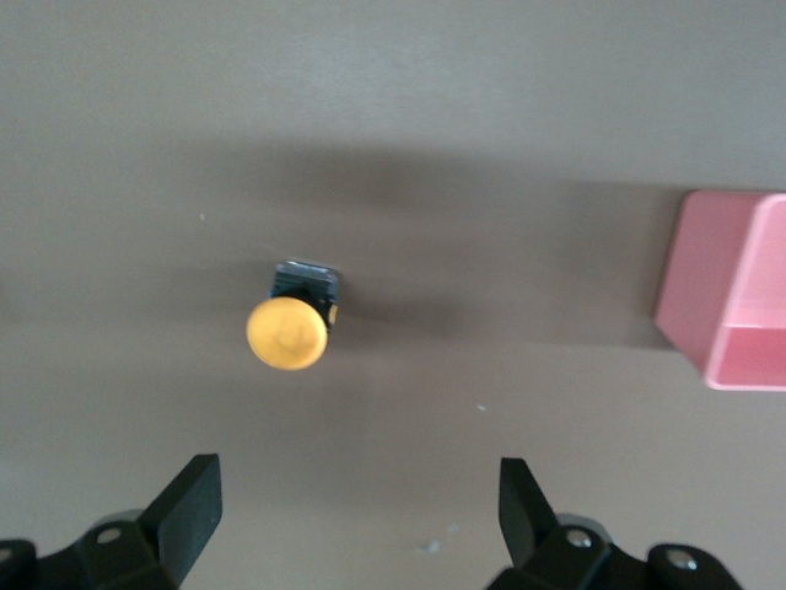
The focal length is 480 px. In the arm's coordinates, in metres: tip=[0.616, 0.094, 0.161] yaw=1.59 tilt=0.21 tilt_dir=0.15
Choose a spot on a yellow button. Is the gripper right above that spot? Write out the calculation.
Yellow button: pixel (285, 328)
Going straight down, the gripper lands at: (370, 310)
Error right in the picture ≈ -0.041 m
Error up in the picture ≈ 0.020 m, ignoring height (the point only appears below the landing spot because of the viewpoint)
Picture right, in the arm's axes = (cos(yaw), sin(yaw)) = (cos(1.59), sin(1.59)) = (-0.019, 1.000)
Picture up, in the arm's axes = (-sin(yaw), cos(yaw)) = (-1.000, -0.019)
Move = error right · picture right + error up · picture up = -0.041 · (-0.019, 1.000) + 0.020 · (-1.000, -0.019) = (-0.019, -0.041) m
New position = tip + move = (0.616, 0.094) + (-0.019, -0.041) = (0.597, 0.053) m
Distance to move = √((-0.019)² + (-0.041)²) = 0.045 m
Lined up (within 0.02 m)? 0.045 ≥ 0.02, so no
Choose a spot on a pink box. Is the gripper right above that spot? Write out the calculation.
Pink box: pixel (721, 306)
Going straight down, the gripper lands at: (370, 310)
Error right in the picture ≈ 0.187 m
Error up in the picture ≈ 0.023 m
Picture right, in the arm's axes = (cos(yaw), sin(yaw)) = (cos(1.59), sin(1.59)) = (-0.019, 1.000)
Picture up, in the arm's axes = (-sin(yaw), cos(yaw)) = (-1.000, -0.019)
Move = error right · picture right + error up · picture up = 0.187 · (-0.019, 1.000) + 0.023 · (-1.000, -0.019) = (-0.027, 0.187) m
New position = tip + move = (0.616, 0.094) + (-0.027, 0.187) = (0.589, 0.281) m
Distance to move = √((-0.027)² + 0.187²) = 0.189 m
Lined up (within 0.02 m)? 0.189 ≥ 0.02, so no
